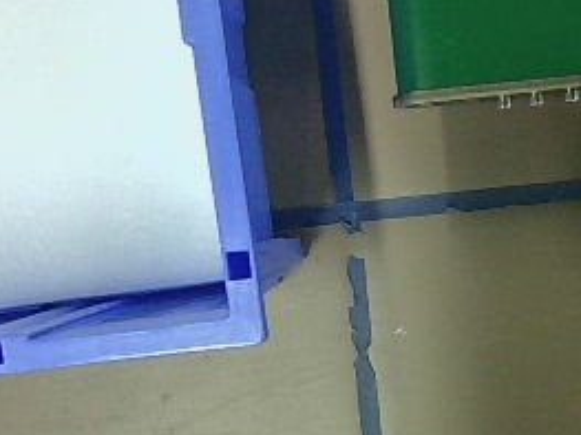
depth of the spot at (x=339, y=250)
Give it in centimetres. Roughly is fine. 51
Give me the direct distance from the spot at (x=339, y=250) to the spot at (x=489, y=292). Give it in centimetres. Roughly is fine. 8
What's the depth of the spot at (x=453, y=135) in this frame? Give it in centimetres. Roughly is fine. 50
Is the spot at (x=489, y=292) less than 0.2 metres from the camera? Nope
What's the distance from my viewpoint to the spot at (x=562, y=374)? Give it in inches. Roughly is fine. 20
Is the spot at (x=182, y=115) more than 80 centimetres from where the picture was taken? Nope
